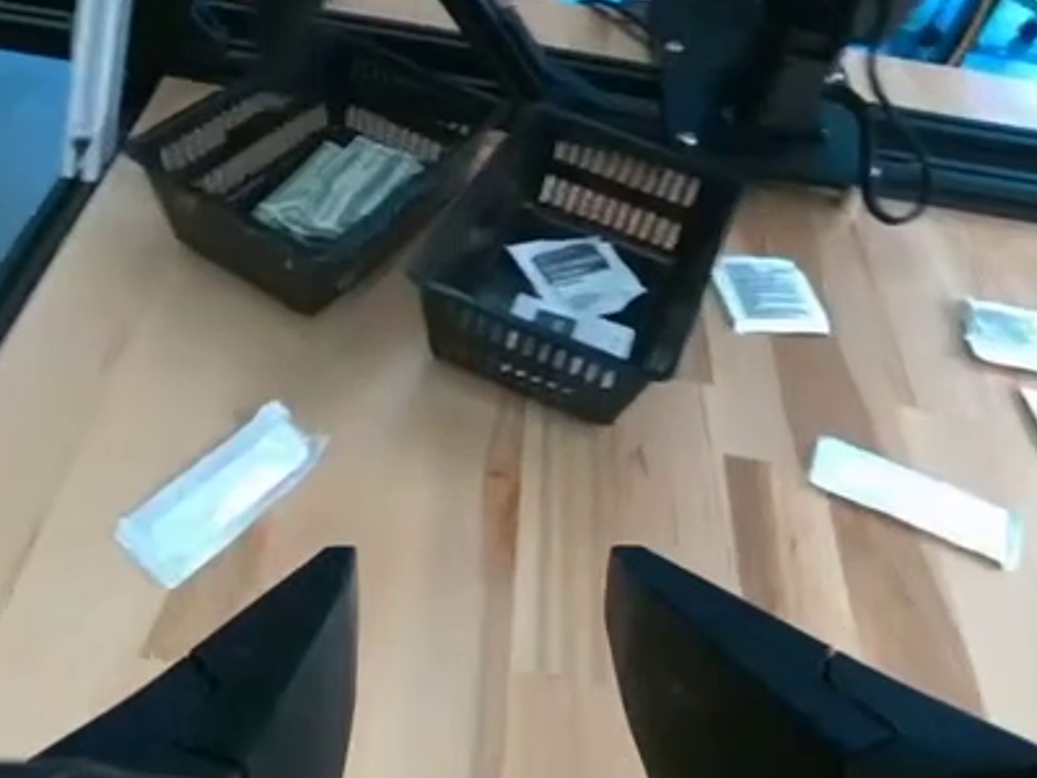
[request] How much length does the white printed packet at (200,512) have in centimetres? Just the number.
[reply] 8.3
